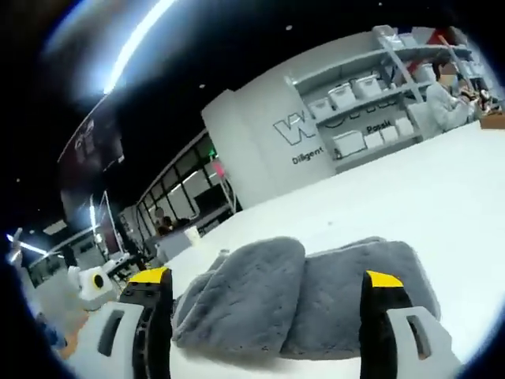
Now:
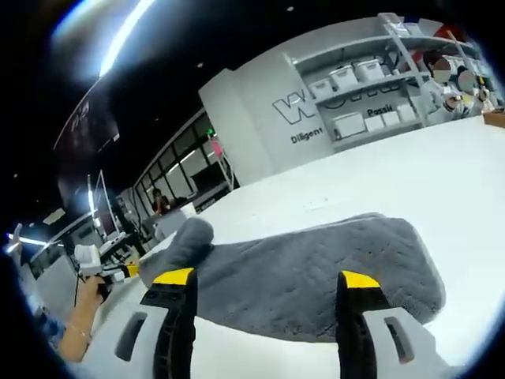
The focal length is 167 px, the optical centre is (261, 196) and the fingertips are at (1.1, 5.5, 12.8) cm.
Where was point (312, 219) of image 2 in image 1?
[317, 245]
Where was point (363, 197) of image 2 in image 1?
[364, 220]
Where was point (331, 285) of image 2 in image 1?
[337, 307]
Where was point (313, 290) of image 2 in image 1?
[319, 313]
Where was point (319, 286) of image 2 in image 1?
[325, 310]
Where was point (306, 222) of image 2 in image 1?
[311, 247]
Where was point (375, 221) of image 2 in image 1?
[379, 246]
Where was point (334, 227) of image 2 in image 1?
[340, 253]
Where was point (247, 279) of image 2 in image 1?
[256, 303]
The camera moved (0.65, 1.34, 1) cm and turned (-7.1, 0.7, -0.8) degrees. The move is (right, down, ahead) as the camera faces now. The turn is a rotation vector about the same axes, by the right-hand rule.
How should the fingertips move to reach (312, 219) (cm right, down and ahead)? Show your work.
In image 1: (317, 245)
Lens distortion: small
Corrected for the turn = (317, 245) rotated by (7.1, -0.7, 0.8) degrees = (313, 224)
Shift in y = 224 − 219 = 5 px, too small to triangulate
Estimated depth ≈ 30.3 cm
Right of the camera ≈ 9.6 cm
Down from the camera ≈ 4.4 cm
From the fingertips = (right, down, depth) − fingertips = (9.6, 4.4, 30.3) − (1.1, 5.5, 12.8) = (8.5, -1.1, 17.5) cm
Between the fingers? no
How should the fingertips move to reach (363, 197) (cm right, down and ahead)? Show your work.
In image 1: (364, 220)
Lens distortion: too large to triangulate
Estimated depth ≈ 28.6 cm
Right of the camera ≈ 20.0 cm
Down from the camera ≈ 0.1 cm
From the fingertips = (right, down, depth) − fingertips = (20.0, 0.1, 28.6) − (1.1, 5.5, 12.8) = (18.9, -5.4, 15.8) cm
Between the fingers? no
